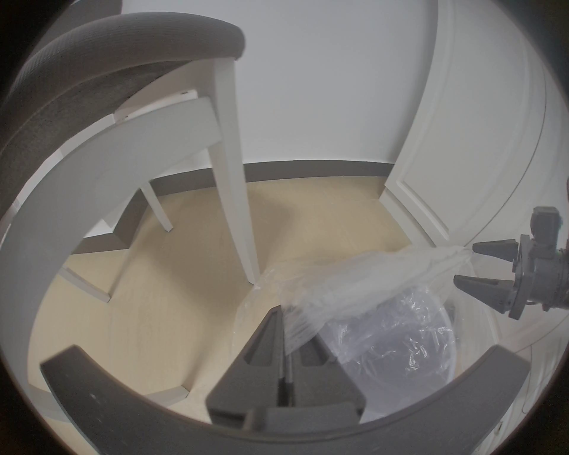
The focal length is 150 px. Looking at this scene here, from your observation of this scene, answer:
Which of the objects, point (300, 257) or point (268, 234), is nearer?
point (300, 257)

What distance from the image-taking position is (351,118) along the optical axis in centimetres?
53.5

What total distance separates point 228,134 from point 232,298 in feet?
1.176

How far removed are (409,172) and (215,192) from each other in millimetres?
781

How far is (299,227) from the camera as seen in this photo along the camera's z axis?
1.702 feet

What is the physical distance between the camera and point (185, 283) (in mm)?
362

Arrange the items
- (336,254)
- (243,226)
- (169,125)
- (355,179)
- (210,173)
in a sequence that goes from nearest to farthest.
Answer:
(169,125)
(243,226)
(336,254)
(210,173)
(355,179)

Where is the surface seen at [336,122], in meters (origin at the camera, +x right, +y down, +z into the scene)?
(0.215, -0.438, 0.543)

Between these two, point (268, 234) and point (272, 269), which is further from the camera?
point (268, 234)

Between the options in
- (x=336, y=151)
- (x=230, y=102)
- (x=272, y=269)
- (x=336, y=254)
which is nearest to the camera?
(x=230, y=102)

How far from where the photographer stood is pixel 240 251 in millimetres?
265

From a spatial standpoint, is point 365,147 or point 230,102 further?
point 365,147

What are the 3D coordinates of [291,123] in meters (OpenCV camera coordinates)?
(0.027, -0.400, 0.521)

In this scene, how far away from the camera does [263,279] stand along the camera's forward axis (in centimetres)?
38.6

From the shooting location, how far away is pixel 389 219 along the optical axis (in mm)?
579

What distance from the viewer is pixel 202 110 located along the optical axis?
87 mm

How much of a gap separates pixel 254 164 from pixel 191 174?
26.9 centimetres

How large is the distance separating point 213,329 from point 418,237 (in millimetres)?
724

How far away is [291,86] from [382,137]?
0.517 meters

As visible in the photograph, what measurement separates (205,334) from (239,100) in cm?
69.2

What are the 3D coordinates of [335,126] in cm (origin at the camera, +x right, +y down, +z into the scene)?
(21.2, -42.9, 55.4)

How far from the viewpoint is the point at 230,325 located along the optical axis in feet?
1.015

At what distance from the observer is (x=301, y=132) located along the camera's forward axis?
557 mm
